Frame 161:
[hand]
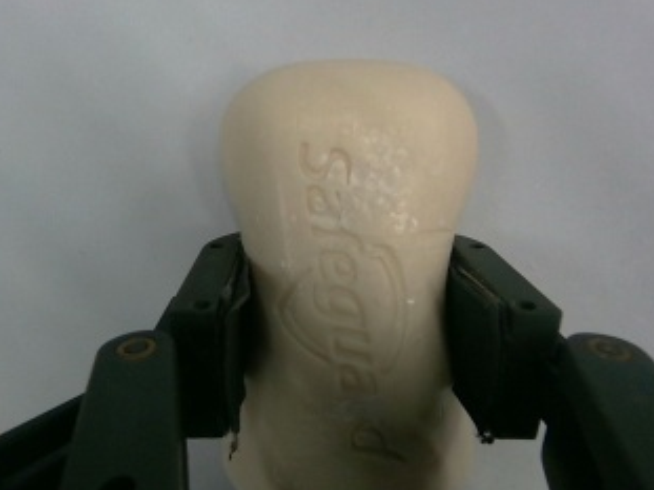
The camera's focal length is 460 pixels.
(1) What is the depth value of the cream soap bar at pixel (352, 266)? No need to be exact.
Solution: Its depth is about 7 cm.
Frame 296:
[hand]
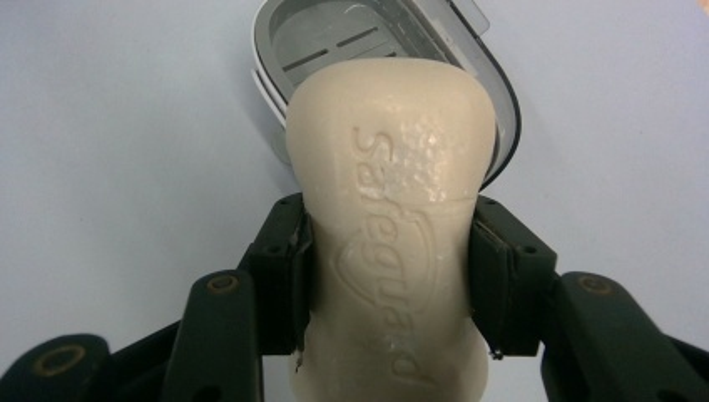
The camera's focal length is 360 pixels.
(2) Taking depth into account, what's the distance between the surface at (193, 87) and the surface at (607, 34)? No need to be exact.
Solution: It's about 25 cm.
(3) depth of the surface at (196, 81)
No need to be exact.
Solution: The surface at (196, 81) sits about 21 cm away.
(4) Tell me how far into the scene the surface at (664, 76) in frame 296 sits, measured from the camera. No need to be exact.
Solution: I'd say 22 cm.
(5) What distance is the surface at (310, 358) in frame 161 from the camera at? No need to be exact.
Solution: I'd say 7 cm.
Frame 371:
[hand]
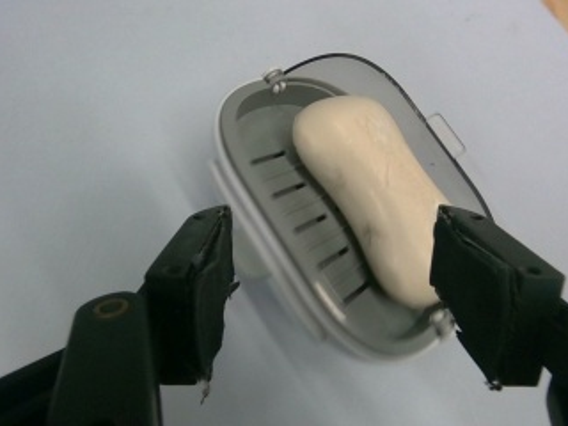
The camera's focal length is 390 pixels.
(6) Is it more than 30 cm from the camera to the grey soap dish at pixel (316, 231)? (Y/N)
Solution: N
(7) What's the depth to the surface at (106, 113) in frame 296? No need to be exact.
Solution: 20 cm, roughly.
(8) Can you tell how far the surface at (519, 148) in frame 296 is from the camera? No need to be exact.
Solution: 21 cm.
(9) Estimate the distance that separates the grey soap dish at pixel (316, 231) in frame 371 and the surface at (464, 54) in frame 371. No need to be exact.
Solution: About 17 cm apart.
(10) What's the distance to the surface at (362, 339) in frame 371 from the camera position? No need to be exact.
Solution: Its depth is about 13 cm.
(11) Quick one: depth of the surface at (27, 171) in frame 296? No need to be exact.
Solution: That's 20 cm.
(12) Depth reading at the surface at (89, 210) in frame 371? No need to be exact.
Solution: The camera is 20 cm from the surface at (89, 210) in frame 371.
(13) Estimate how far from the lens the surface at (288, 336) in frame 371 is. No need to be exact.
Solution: 18 cm, roughly.
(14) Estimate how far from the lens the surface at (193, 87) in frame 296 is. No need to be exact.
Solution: 21 cm.
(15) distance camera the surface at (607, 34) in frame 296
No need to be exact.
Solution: Roughly 22 cm.
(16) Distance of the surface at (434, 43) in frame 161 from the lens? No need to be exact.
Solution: Estimated at 11 cm.
